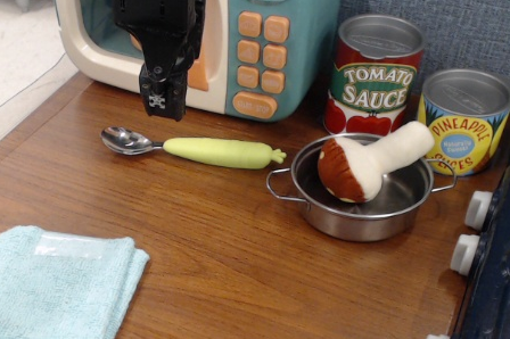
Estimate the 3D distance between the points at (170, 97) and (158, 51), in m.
0.032
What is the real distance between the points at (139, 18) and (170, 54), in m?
0.029
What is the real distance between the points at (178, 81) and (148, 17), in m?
0.042
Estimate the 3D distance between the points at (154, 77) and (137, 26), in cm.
4.1
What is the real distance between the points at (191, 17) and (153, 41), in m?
0.032
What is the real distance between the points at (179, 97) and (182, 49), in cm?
7.6
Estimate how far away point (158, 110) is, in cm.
48.5
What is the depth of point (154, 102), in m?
0.449
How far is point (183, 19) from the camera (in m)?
0.427
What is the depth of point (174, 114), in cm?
48.5
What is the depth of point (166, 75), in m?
0.426
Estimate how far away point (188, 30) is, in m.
0.441
